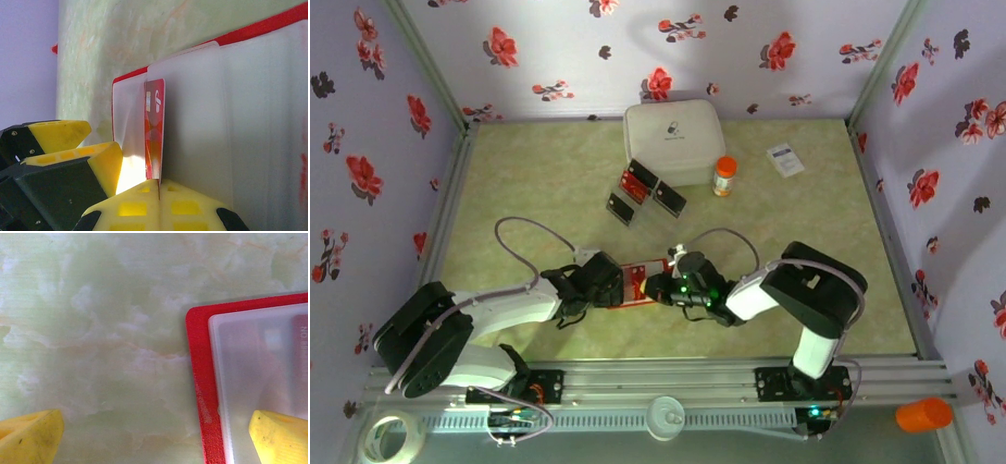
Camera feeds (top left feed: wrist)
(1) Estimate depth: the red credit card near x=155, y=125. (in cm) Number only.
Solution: 10.8
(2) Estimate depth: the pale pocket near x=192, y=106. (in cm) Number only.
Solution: 9.5
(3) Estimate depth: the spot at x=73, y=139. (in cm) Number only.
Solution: 22.0
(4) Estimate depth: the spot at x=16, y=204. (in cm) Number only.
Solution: 9.6
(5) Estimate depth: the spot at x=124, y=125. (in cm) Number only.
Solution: 15.7
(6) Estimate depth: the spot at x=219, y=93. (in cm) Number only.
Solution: 8.3
